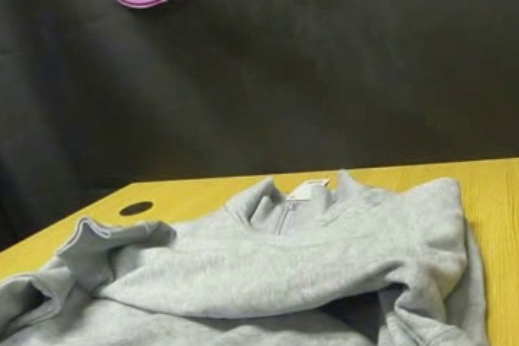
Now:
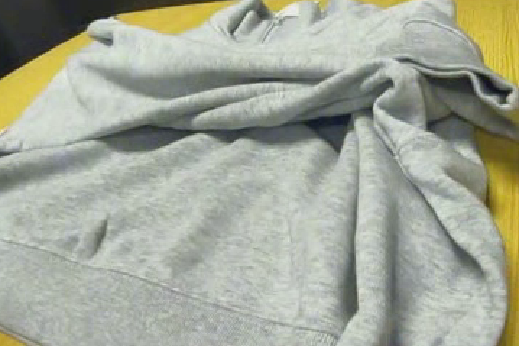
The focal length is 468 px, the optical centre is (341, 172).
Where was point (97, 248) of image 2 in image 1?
out of view
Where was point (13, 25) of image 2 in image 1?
[30, 186]
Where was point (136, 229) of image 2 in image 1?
out of view
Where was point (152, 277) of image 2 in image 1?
out of view
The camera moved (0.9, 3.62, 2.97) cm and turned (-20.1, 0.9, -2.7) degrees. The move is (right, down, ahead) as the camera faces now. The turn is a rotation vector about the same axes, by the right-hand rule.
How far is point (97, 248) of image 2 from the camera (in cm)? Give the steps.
Same point in image 1: out of view, so can't triangulate
Estimated depth ≈ 21.0 cm
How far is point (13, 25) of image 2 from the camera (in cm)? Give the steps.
Same point in image 1: (30, 186)
Lens distortion: too large to triangulate
Estimated depth ≈ 80.3 cm
